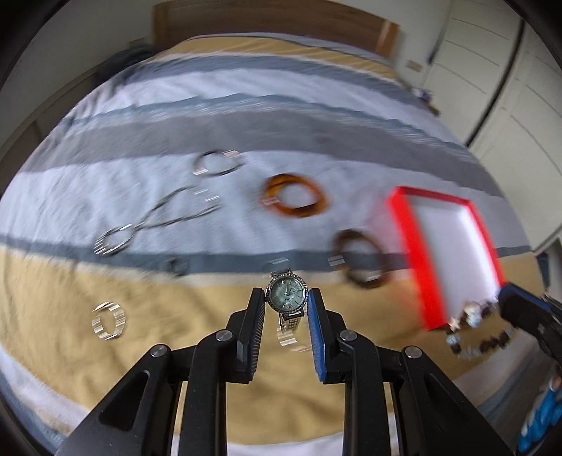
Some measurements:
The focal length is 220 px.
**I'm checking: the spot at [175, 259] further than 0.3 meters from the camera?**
No.

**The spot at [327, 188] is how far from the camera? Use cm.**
Maybe 30.0 centimeters.

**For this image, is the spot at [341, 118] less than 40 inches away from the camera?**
Yes.

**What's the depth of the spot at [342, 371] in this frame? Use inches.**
Around 2.6 inches.

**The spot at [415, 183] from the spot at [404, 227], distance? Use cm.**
Approximately 15.0 centimeters.

